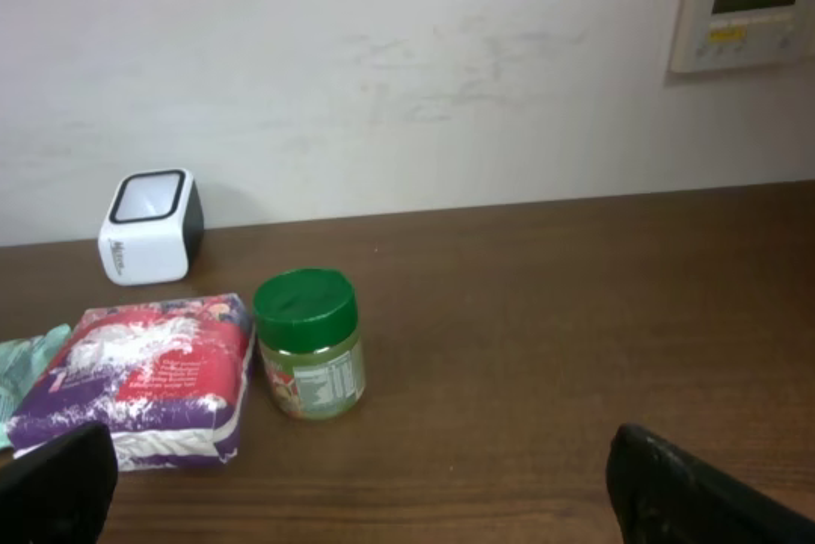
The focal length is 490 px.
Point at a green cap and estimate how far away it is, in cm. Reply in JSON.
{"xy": [305, 304], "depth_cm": 30.4}
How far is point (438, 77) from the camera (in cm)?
55.0
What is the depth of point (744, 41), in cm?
52.0
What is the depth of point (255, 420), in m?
0.340
